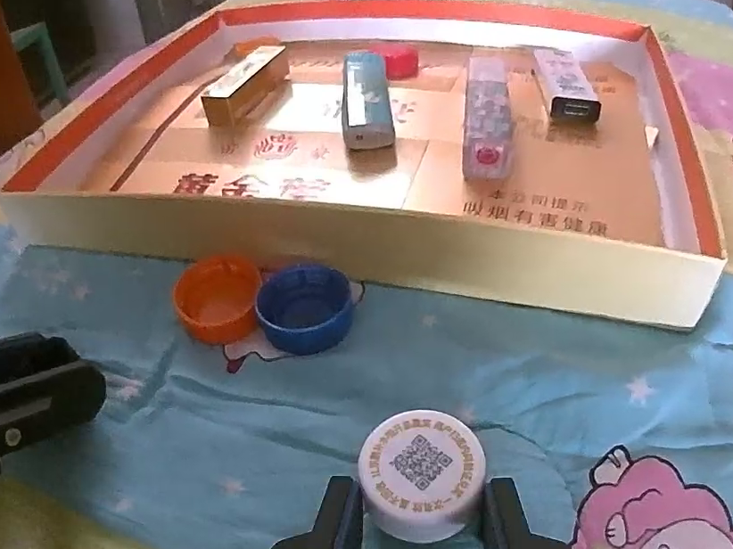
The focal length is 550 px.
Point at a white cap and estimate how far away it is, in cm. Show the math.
Pixel: (418, 466)
Opposite edges: (421, 410), (421, 542)
Apparent span = 542 − 410 = 132 px
Actual span ≈ 3.1 cm
Depth = focal length × actual span / apparent span = 550 × 3.1 / 132 = 12.9 cm
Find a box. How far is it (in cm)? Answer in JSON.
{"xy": [492, 249], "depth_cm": 16.4}
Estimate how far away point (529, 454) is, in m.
0.146
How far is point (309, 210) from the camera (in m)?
0.166
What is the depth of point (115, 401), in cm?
16.1
